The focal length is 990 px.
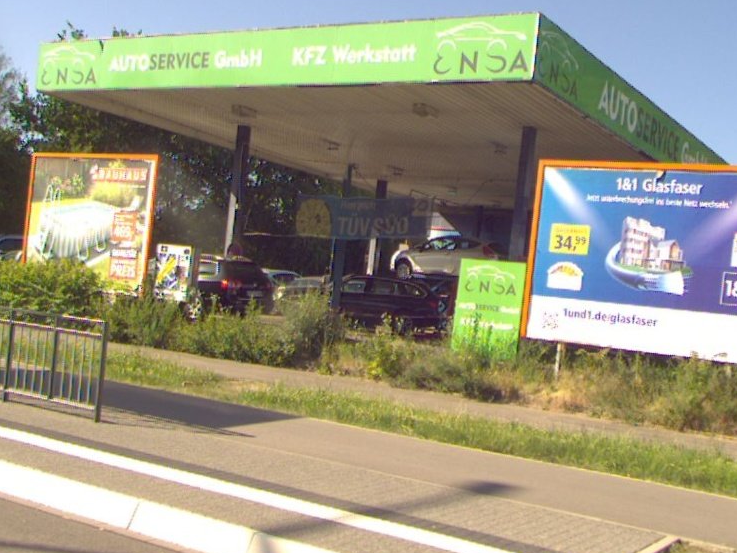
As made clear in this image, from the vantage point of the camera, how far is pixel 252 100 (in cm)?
2200

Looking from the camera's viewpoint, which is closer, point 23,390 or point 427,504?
point 427,504

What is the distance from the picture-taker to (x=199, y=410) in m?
11.3

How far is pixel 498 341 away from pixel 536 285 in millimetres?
1066

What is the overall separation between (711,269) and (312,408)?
613 cm

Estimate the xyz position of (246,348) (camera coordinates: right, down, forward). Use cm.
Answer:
(-213, 122, 1739)

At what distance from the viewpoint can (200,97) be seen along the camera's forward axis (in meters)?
22.5

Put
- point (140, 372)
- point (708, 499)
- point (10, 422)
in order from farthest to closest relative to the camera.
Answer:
point (140, 372) > point (10, 422) > point (708, 499)

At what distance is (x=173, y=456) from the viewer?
848 cm

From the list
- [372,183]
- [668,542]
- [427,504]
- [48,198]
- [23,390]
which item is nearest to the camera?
[668,542]

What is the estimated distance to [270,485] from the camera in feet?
25.0

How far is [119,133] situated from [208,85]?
29.1 m

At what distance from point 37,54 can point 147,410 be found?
14.0 m

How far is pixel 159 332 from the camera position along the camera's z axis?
19.0 meters

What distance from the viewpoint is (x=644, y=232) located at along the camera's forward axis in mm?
14578

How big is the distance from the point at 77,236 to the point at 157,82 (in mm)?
3484

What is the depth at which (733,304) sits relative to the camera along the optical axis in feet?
45.3

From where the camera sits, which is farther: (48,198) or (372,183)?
(372,183)

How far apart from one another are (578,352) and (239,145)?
12953 mm

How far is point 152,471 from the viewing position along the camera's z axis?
7751 millimetres

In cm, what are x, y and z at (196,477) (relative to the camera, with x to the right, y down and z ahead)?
(-133, 150, 763)

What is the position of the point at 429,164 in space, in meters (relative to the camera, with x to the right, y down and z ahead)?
(1.71, -2.94, 27.21)

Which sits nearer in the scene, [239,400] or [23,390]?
[23,390]
